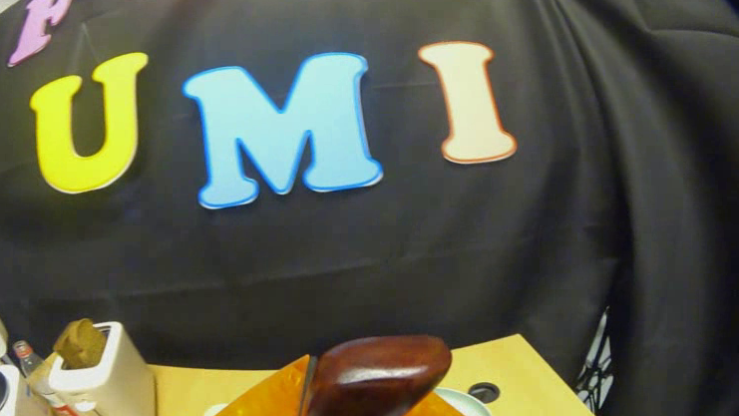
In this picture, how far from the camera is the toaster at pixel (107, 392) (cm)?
25.2cm

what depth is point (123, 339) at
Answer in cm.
38.7cm

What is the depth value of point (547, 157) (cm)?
68.8cm

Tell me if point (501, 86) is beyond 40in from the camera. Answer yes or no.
No

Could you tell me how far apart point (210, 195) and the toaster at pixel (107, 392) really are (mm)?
431mm

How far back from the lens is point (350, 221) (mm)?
624mm

